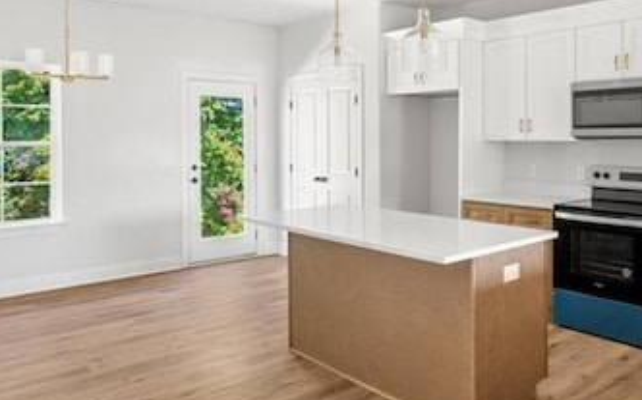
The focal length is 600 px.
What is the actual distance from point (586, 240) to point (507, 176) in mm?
1360

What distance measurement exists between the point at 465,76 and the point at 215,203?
3.28m

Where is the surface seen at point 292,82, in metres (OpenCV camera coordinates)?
(-0.29, -1.35, 6.82)

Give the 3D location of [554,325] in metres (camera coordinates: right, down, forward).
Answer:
(1.71, 0.91, 4.24)

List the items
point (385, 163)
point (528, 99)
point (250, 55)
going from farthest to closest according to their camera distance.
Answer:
point (250, 55) → point (385, 163) → point (528, 99)

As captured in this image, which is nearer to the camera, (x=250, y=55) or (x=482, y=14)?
(x=482, y=14)

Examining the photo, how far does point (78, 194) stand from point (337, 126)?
99.2 inches

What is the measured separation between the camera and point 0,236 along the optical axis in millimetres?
5628

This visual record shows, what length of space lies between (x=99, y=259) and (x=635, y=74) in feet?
16.5

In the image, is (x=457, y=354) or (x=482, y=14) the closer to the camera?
(x=457, y=354)

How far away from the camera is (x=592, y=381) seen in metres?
3.28

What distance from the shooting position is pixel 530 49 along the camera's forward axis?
4544 mm

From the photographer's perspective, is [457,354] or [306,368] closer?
[457,354]

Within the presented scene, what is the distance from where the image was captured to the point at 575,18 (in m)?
4.20

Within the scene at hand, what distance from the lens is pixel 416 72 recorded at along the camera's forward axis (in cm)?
518

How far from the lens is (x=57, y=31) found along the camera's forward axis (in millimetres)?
5709

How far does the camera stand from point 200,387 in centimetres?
351

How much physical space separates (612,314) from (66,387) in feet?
11.0

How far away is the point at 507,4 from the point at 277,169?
328 cm

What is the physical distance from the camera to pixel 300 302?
389 cm

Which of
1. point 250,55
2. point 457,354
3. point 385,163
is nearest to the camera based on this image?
point 457,354

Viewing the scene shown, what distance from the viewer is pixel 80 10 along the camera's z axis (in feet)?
19.0

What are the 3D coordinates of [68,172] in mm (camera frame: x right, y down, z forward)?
(-2286, -267, 5866)
